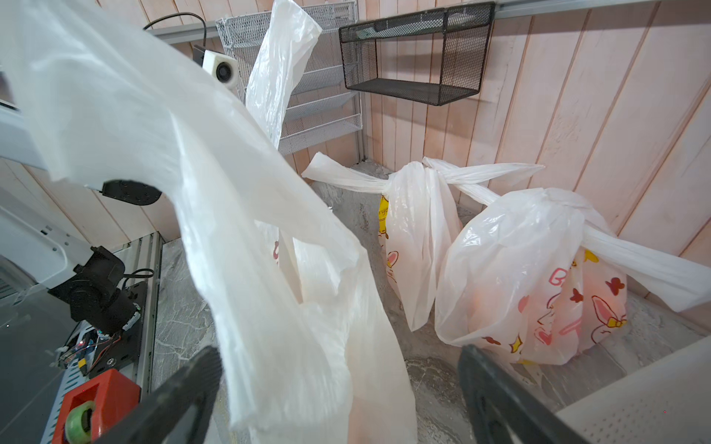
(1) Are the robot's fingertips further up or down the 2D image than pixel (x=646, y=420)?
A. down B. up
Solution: B
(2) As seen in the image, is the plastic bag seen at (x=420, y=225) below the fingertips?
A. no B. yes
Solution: A
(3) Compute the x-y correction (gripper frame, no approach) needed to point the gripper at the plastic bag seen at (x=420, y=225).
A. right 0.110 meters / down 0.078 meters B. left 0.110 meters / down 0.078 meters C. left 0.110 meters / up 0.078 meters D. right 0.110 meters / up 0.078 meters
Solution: A
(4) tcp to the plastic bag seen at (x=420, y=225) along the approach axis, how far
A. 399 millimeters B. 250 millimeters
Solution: B
